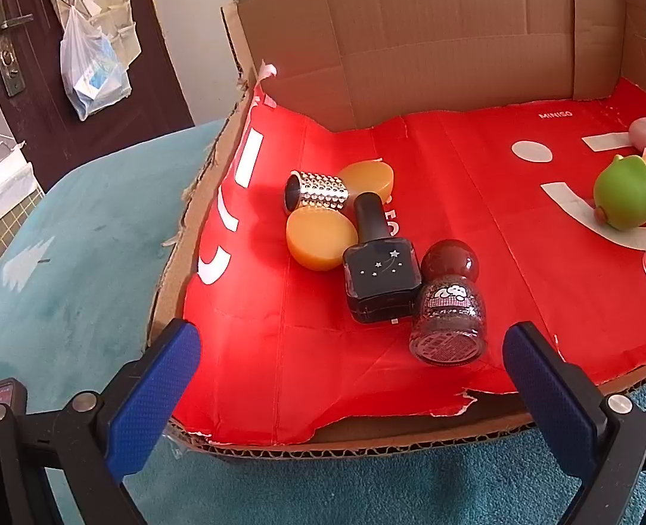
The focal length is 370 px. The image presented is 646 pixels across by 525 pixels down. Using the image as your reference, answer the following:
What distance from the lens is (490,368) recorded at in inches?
5.30

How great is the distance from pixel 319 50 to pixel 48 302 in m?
0.297

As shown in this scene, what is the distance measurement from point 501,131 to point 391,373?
21.3 cm

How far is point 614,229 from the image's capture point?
16.1 cm

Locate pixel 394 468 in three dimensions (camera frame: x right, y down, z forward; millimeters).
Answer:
(25, 79, 122)

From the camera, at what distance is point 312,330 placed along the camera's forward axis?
0.535 feet

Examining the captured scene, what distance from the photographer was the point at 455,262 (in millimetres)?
149

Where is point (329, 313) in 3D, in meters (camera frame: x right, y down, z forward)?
(0.003, 0.024, 0.171)

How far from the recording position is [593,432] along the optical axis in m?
0.055

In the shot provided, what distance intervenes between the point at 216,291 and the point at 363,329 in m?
0.067

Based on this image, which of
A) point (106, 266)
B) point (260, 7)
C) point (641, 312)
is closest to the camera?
point (641, 312)

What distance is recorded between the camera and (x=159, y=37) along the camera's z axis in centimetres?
109.3

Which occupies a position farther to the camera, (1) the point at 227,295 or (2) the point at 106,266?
(2) the point at 106,266

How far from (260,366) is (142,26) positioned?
134.1 cm

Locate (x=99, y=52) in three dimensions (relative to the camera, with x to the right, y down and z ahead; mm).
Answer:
(-588, -509, 700)

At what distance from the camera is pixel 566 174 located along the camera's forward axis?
20.2cm

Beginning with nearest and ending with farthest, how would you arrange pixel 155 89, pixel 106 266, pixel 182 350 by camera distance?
pixel 182 350 < pixel 106 266 < pixel 155 89

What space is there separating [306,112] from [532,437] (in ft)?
0.907

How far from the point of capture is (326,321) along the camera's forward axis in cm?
16.8

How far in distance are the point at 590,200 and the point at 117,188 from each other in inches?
16.66

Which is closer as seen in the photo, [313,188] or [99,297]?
[313,188]

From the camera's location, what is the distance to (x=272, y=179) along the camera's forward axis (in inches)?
8.85

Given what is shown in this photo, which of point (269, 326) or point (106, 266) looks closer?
point (269, 326)
